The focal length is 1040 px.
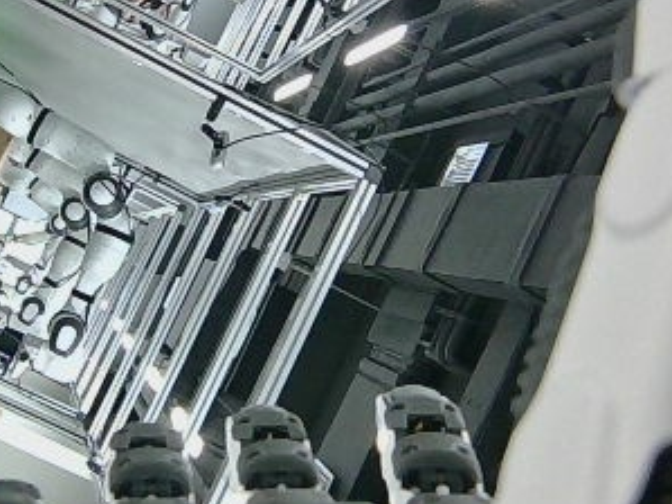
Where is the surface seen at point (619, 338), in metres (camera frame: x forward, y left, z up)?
(0.091, -0.023, -0.007)

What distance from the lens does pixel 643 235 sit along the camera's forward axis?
0.093 m

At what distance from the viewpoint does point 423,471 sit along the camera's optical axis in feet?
0.630

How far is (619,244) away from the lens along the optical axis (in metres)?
0.095

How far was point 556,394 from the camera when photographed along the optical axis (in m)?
0.095

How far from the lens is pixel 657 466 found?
0.085 metres

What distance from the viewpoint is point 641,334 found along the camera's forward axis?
0.089 m

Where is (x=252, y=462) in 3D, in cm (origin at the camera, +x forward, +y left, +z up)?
(20.0, 1.6, -4.0)

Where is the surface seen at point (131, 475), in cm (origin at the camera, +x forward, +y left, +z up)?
(17.9, 3.5, -3.9)

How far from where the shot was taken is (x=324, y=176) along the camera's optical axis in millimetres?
2570

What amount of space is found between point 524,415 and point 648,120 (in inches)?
1.12

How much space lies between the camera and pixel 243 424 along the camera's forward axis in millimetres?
210

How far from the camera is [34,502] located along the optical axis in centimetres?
17.5
